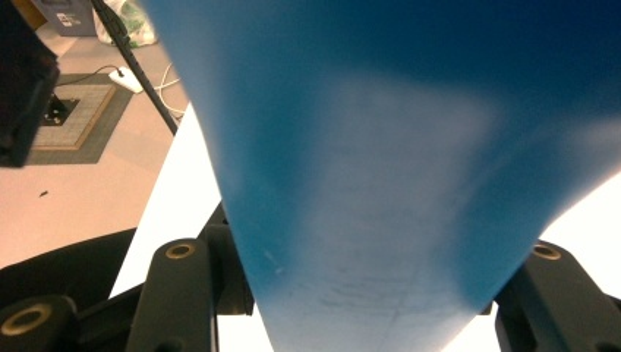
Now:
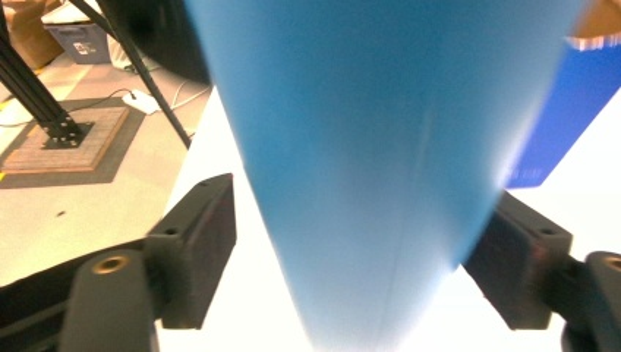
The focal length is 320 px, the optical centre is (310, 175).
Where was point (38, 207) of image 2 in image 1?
[20, 186]
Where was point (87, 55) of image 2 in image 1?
[71, 26]
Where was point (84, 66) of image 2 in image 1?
[68, 39]
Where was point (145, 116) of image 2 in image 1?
[133, 95]
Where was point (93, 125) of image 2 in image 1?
[77, 102]
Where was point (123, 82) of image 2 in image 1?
[110, 58]
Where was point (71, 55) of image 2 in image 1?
[54, 26]
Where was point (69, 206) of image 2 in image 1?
[53, 186]
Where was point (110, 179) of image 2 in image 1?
[95, 160]
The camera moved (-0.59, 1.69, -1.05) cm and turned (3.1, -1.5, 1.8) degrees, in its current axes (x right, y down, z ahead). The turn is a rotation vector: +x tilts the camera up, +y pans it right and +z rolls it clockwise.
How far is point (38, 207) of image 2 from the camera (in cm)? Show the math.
Match in image 1: (20, 186)
Lens distortion: small
Corrected for the turn = (20, 186) rotated by (-3.1, 1.5, -1.8) degrees = (35, 212)
Parallax in y = 212 - 207 = 5 px, too small to triangulate
Estimated depth ≈ 131.5 cm
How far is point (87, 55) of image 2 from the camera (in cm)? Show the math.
Match in image 1: (71, 26)
Lens distortion: small
Corrected for the turn = (71, 26) rotated by (-3.1, 1.5, -1.8) degrees = (85, 56)
Parallax in x = 85 - 87 = -2 px, too small to triangulate
Estimated depth ≈ 223.8 cm
